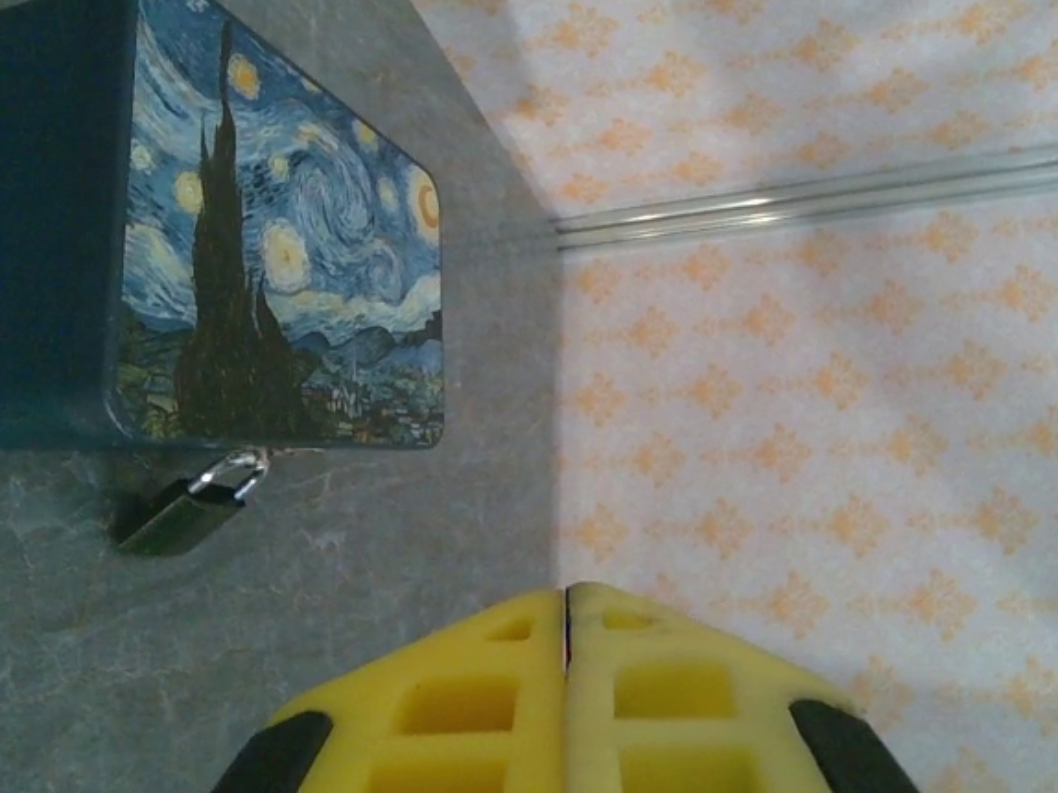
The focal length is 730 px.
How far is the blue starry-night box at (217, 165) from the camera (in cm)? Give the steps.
Actual size ≈ 12.7 cm
Edge pixels: (217, 4), (217, 445)
Size in pixels = 445 − 4 = 441 px
Distance = focal length × actual size ÷ size in pixels = 730 × 12.7 ÷ 441 = 21.0 cm
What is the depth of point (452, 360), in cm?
51.6
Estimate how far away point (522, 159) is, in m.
0.733
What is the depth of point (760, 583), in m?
0.681
